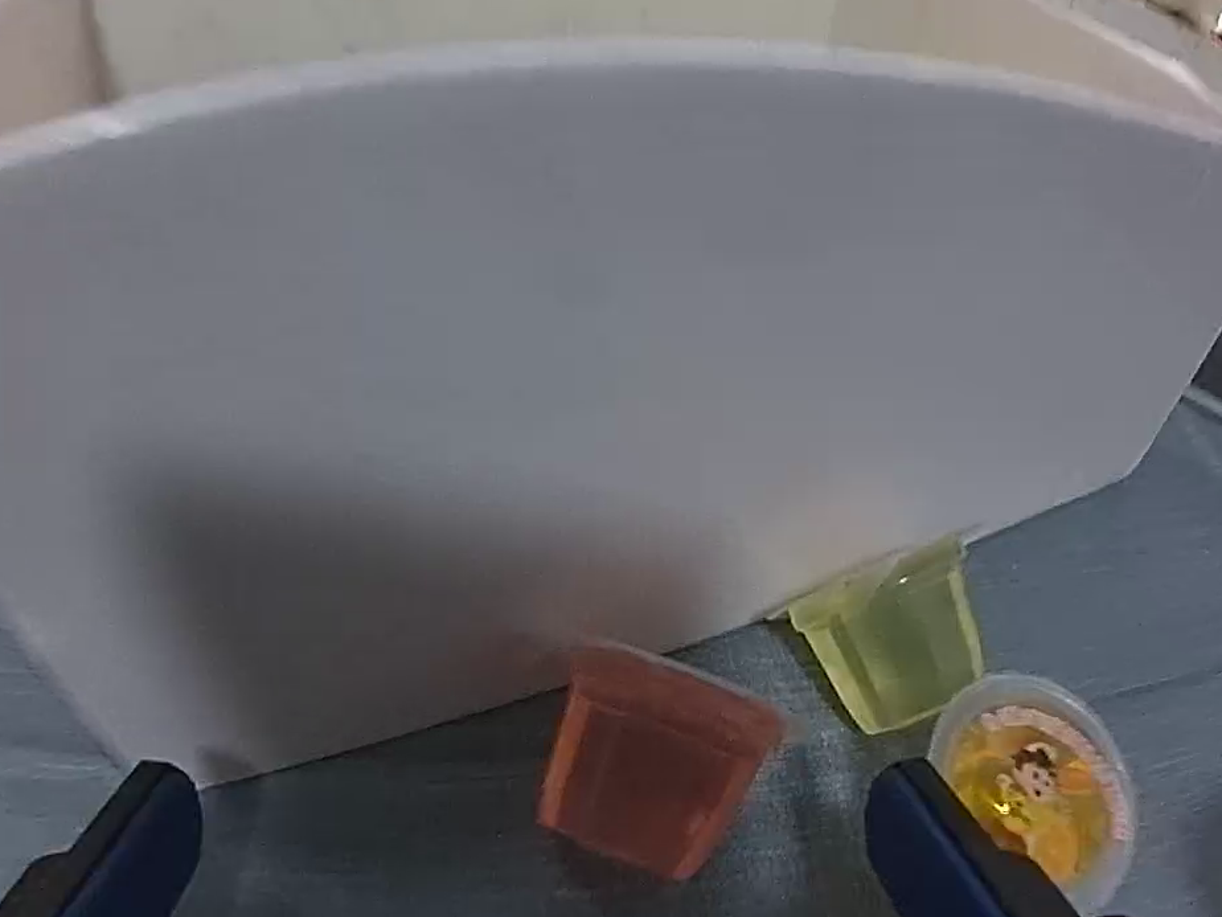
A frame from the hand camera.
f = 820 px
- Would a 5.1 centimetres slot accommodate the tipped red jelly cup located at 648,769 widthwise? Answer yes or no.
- yes
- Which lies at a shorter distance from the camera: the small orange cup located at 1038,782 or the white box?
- the white box
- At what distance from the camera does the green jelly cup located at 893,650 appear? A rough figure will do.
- about 14 centimetres
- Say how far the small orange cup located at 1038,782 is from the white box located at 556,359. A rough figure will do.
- about 11 centimetres
